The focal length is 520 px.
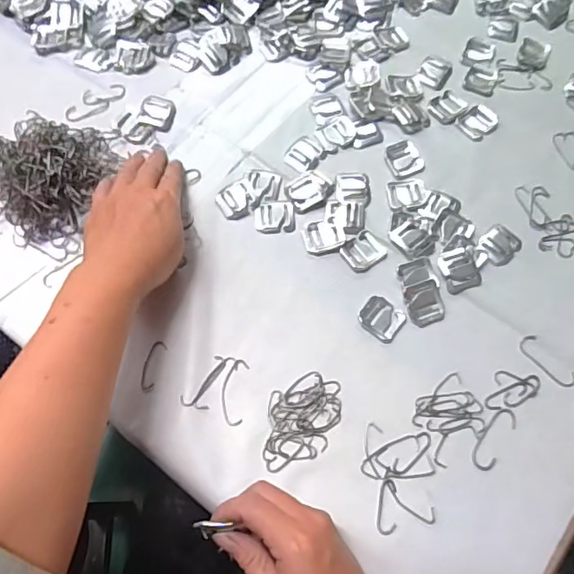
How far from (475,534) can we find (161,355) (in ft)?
0.889

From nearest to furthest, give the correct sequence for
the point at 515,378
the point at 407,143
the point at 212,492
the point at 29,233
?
the point at 212,492 < the point at 515,378 < the point at 29,233 < the point at 407,143

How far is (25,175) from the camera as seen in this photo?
446 millimetres

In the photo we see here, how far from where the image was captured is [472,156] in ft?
1.653

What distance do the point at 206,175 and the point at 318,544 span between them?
333 millimetres

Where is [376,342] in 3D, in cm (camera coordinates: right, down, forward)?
(7.3, 4.6, 42.1)

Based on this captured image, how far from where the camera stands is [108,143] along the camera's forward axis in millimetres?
503

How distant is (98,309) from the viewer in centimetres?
33.9

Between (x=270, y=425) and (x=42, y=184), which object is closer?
(x=270, y=425)

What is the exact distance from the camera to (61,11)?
1.869ft

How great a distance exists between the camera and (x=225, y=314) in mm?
432

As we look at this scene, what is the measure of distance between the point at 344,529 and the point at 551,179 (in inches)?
14.40

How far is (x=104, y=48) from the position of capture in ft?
1.817

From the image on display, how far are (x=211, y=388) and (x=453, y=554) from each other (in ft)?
0.700

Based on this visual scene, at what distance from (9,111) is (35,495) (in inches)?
15.72

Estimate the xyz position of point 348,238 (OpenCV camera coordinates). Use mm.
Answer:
(53, -41, 458)

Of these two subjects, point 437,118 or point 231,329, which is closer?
point 231,329

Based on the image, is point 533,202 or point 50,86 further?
point 50,86

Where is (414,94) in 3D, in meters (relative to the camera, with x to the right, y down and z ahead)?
(0.127, -0.188, 0.529)

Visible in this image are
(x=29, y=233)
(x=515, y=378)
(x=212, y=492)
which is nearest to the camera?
(x=212, y=492)

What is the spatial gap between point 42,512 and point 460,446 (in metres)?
0.287

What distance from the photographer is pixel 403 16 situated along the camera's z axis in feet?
1.893

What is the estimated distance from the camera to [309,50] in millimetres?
555
